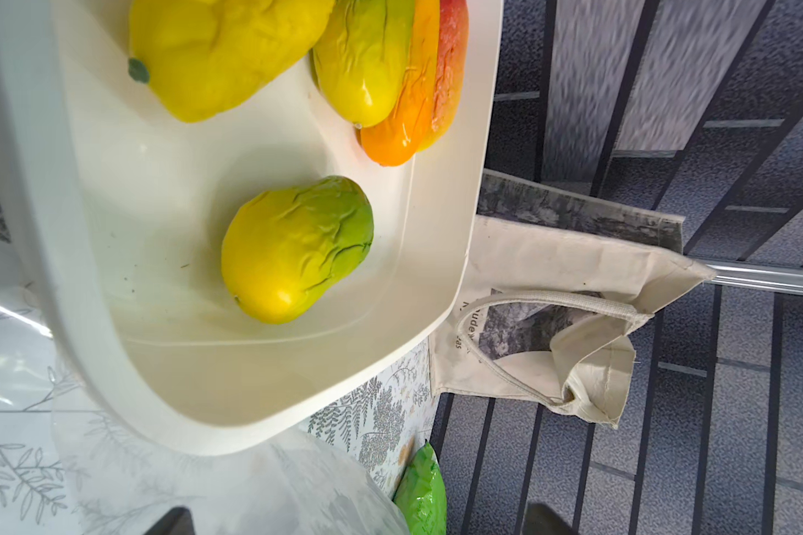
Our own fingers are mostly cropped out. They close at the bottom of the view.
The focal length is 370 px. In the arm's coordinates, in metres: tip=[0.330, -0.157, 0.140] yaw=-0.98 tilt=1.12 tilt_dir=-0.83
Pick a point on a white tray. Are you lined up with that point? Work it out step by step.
White tray: pixel (125, 187)
Spot straight below the gripper: (79, 403)
Offset right in the picture ≈ 0.031 m
Offset up in the picture ≈ 0.075 m
Picture right, in the arm's axes = (cos(yaw), sin(yaw)) = (cos(-0.98), sin(-0.98)) = (0.557, -0.830)
Picture up, in the arm's axes = (-sin(yaw), cos(yaw)) = (0.830, 0.557)
Move = offset right * picture right + offset up * picture up = 0.031 * (0.557, -0.830) + 0.075 * (0.830, 0.557) = (0.080, 0.016) m
New position = tip + move = (0.330, -0.157) + (0.080, 0.016) = (0.410, -0.141) m
Distance to move = sqrt(0.080^2 + 0.016^2) = 0.082 m
Lined up (within 0.02 m)? 0.082 >= 0.02, so no
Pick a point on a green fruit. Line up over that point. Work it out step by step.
Green fruit: pixel (298, 240)
Spot straight below the gripper: (79, 403)
Offset right in the picture ≈ 0.076 m
Offset up in the picture ≈ 0.052 m
Picture right, in the arm's axes = (cos(yaw), sin(yaw)) = (cos(-0.98), sin(-0.98)) = (0.557, -0.830)
Picture up, in the arm's axes = (-sin(yaw), cos(yaw)) = (0.830, 0.557)
Move = offset right * picture right + offset up * picture up = 0.076 * (0.557, -0.830) + 0.052 * (0.830, 0.557) = (0.085, -0.034) m
New position = tip + move = (0.330, -0.157) + (0.085, -0.034) = (0.415, -0.191) m
Distance to move = sqrt(0.085^2 + (-0.034)^2) = 0.092 m
Lined up to begin with (within 0.02 m)? 0.092 >= 0.02, so no
